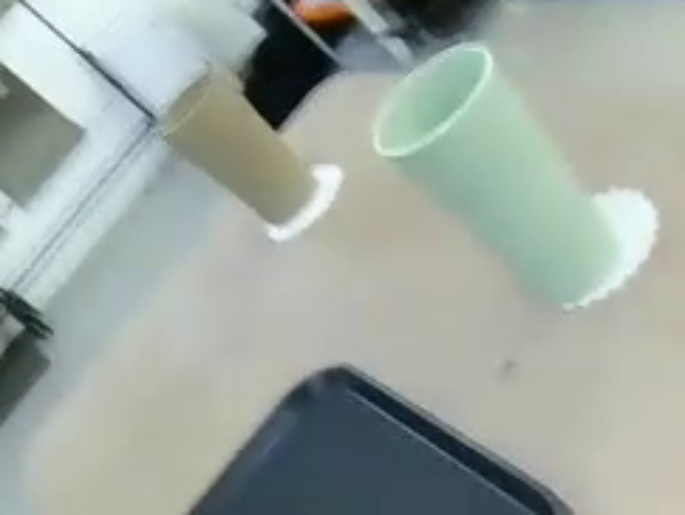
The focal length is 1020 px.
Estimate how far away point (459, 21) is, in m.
3.04
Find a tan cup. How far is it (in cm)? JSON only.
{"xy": [216, 128], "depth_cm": 93.0}
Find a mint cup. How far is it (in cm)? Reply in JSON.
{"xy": [561, 244], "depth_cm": 58.8}
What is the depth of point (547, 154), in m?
0.57
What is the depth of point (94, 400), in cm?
109.5
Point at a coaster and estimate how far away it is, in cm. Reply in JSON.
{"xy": [624, 207], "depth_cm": 63.4}
